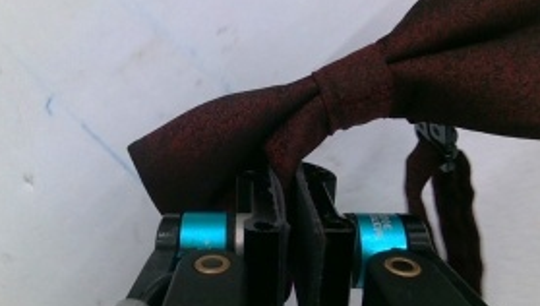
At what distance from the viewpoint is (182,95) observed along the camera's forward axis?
18.4cm

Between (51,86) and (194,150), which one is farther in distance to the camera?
(51,86)

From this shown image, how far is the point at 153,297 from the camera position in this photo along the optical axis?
69 millimetres

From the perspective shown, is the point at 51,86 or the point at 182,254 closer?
the point at 182,254

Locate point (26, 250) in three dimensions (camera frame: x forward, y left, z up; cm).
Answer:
(16.6, 10.2, -4.1)

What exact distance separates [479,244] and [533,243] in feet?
0.068

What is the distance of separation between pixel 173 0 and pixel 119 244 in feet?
0.372

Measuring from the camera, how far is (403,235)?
3.22 inches

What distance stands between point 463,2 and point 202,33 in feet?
0.417

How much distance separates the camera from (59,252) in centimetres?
16.6

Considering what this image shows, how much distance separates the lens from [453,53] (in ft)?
0.290

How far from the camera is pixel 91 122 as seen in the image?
0.181m

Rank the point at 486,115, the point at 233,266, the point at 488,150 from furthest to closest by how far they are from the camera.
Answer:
the point at 488,150, the point at 486,115, the point at 233,266

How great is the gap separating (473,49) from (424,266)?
0.045 meters

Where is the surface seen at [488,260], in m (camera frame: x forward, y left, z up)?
(0.166, -0.084, -0.042)

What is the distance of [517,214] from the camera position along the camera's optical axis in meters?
0.170

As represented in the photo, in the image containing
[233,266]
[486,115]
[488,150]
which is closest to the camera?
[233,266]

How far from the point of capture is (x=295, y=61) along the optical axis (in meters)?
0.188

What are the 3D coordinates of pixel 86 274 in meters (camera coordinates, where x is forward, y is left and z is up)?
(0.164, 0.075, -0.049)

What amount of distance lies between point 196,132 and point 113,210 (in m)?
0.097

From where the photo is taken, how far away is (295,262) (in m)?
0.090
